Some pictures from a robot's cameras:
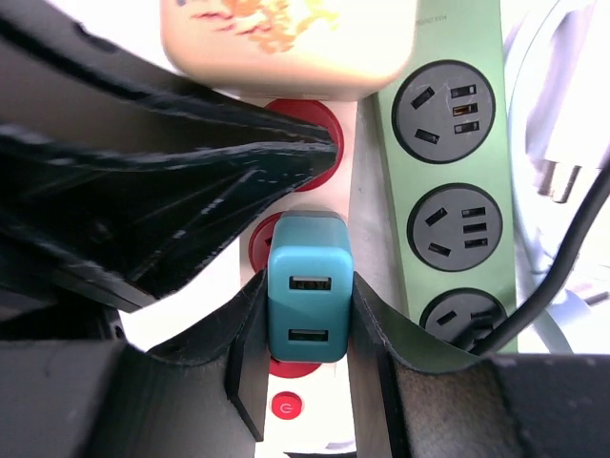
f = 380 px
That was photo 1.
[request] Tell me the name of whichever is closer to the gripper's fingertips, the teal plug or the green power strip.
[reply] teal plug
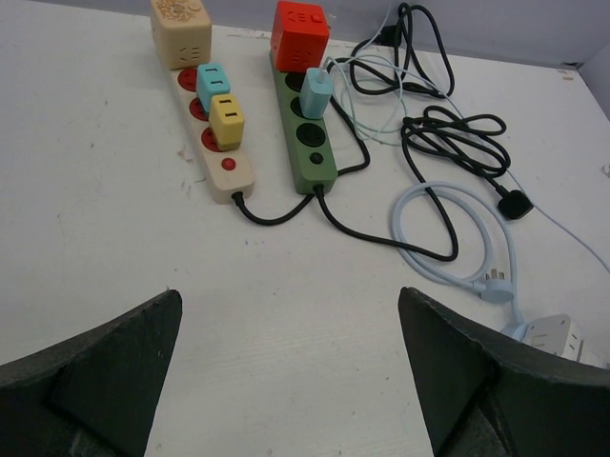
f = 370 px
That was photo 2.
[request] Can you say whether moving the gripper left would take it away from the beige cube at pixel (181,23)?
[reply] No.
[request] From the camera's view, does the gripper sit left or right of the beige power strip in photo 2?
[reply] right
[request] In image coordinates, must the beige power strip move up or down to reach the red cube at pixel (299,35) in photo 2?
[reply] up
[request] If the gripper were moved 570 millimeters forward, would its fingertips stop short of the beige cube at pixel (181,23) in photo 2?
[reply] No.
